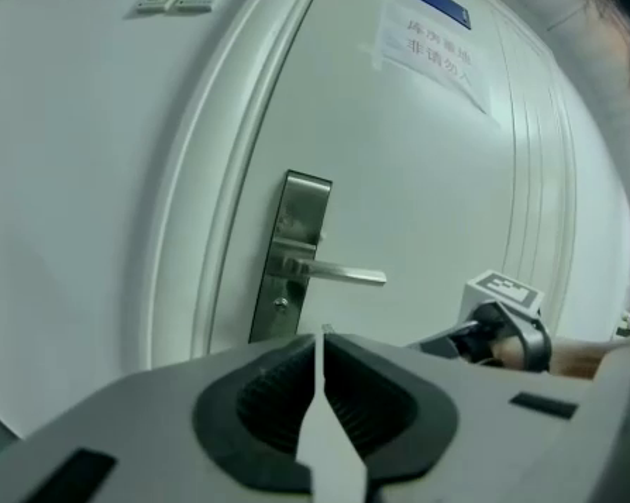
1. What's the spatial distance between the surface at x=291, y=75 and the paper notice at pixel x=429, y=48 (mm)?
341 millimeters.
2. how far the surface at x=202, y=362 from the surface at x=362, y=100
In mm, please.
409 millimeters.
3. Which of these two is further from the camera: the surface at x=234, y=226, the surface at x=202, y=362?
The surface at x=234, y=226.
